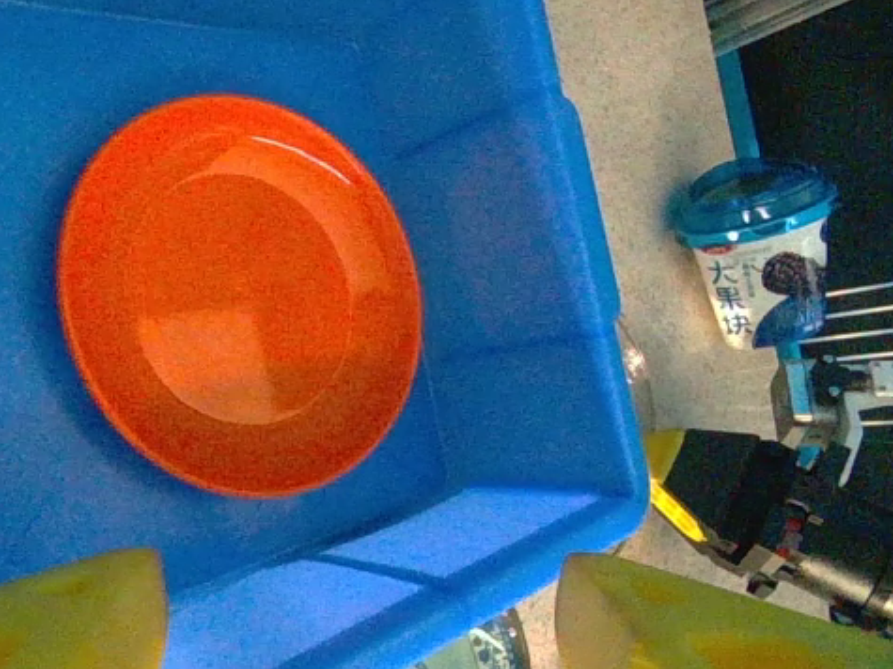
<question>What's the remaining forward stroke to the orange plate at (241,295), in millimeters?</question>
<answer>~188 millimeters.</answer>
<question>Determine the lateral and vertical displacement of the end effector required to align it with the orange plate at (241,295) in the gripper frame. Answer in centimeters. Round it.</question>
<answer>Left 5 centimeters and down 5 centimeters.</answer>
